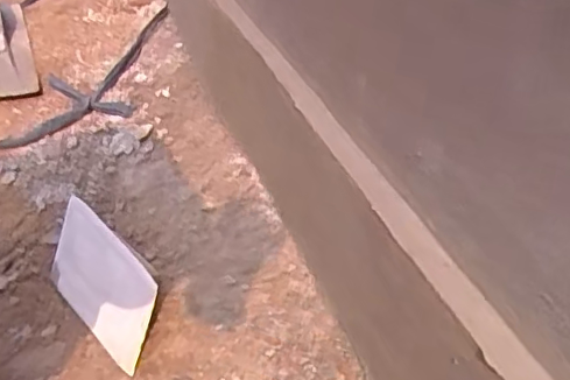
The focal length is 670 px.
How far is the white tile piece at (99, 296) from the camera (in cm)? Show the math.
Edges: (72, 196), (132, 375)
True span ≈ 15.8 cm
Apparent span = sqrt((132 - 72)^2 + (375 - 196)^2) = 189 px
Distance from the camera = focal length * true span / apparent span = 670 * 15.8 / 189 = 56.0 cm
